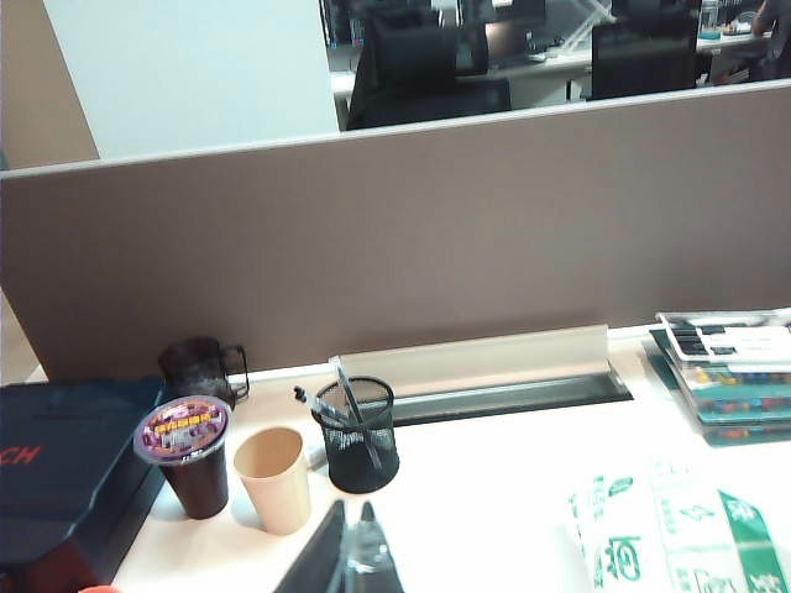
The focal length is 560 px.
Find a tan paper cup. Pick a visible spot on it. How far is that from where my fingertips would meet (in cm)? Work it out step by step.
Where the fingertips would meet: pixel (351, 522), depth ~ 9.5 cm
Tan paper cup: pixel (273, 479), depth ~ 53.4 cm
Forward = object depth - fingertip depth = 53.4 - 9.5 = 43.9 cm
Right of the fingertips ~ -11.6 cm
Down from the fingertips ~ 13.5 cm
Total distance = sqrt(forward**2 + right**2 + down**2) = sqrt(43.9**2 + (-11.6)**2 + 13.5**2) = 47.4 cm
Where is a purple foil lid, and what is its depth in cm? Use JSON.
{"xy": [188, 455], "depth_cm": 54.8}
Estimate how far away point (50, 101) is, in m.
1.720
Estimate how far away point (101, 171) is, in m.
0.656
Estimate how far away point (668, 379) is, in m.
0.738
